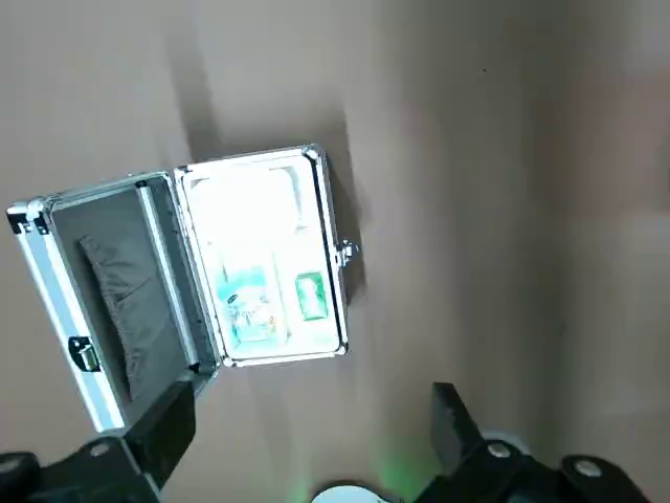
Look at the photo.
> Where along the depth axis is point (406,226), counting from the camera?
22.9 inches.
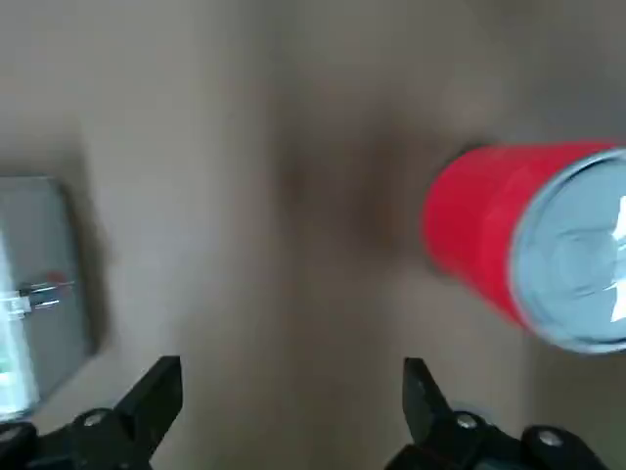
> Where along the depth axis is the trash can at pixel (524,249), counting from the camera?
11.8 inches.
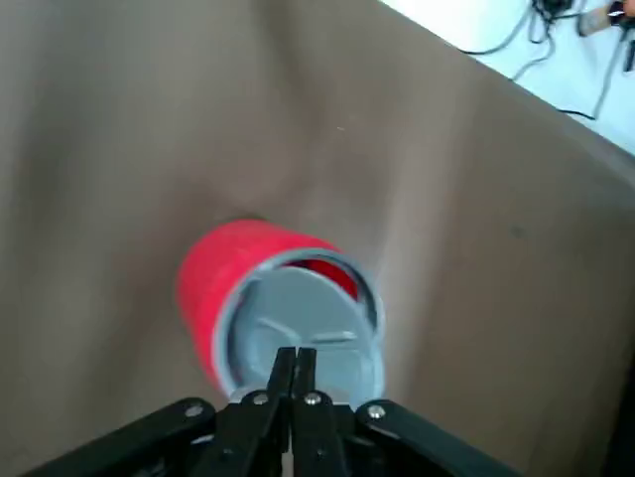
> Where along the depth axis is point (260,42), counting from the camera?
20.1 inches.
